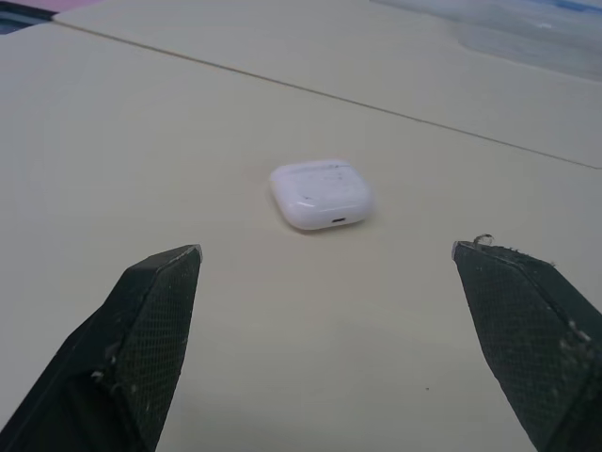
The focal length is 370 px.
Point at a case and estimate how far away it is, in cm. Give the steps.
Position in the image: (322, 194)
Endpoints: (276, 202), (367, 184)
Apparent span = √((367 - 276)² + (202 - 184)²) = 93 px
True span ≈ 4.9 cm
Depth = focal length · true span / apparent span = 370 · 4.9 / 93 = 19.5 cm
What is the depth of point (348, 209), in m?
0.185
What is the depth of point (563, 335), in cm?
6.1
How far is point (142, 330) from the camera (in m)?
0.064
